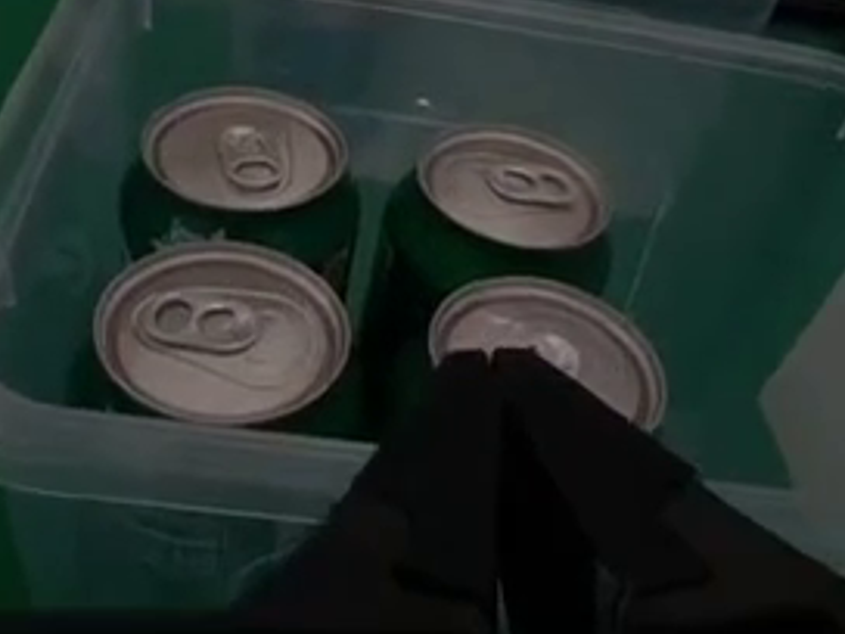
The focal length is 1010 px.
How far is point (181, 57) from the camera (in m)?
0.30
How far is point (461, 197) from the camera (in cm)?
26.8
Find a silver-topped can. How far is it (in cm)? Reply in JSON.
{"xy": [225, 324], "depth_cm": 21.5}
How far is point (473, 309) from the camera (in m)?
0.24
